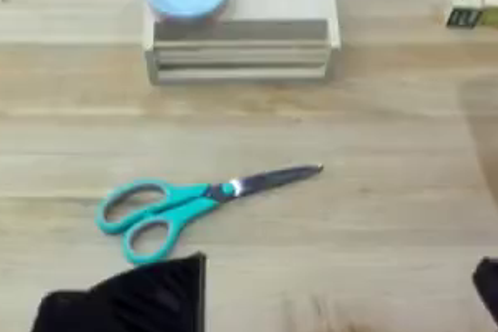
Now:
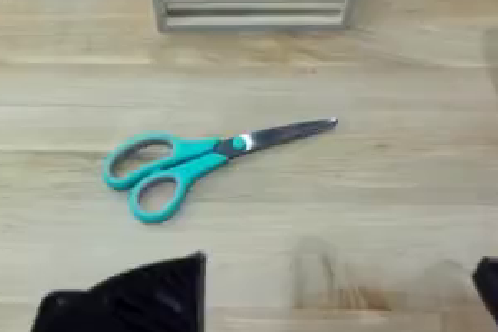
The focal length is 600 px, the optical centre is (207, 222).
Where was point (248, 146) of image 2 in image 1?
[237, 191]
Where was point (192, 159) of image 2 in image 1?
[183, 204]
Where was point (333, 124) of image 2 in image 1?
[319, 170]
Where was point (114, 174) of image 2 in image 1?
[107, 218]
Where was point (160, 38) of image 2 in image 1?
[152, 91]
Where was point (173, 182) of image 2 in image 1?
[165, 226]
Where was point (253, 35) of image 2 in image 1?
[241, 87]
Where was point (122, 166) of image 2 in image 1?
[115, 211]
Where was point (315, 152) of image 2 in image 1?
[303, 197]
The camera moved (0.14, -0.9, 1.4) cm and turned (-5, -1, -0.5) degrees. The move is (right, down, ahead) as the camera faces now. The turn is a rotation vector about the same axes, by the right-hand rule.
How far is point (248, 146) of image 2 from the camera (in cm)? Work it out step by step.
In image 1: (237, 191)
Lens distortion: small
With the camera's turn undone = (237, 191) rotated by (5, 1, 0.5) degrees = (248, 138)
Parallax in y = 138 - 146 = -8 px, too small to triangulate
Depth ≈ 52.3 cm
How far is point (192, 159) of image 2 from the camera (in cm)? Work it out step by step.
In image 1: (183, 204)
Lens distortion: small
With the camera's turn undone = (183, 204) rotated by (5, 1, 0.5) degrees = (194, 151)
Parallax in y = 151 - 159 = -8 px, too small to triangulate
Depth ≈ 52.1 cm
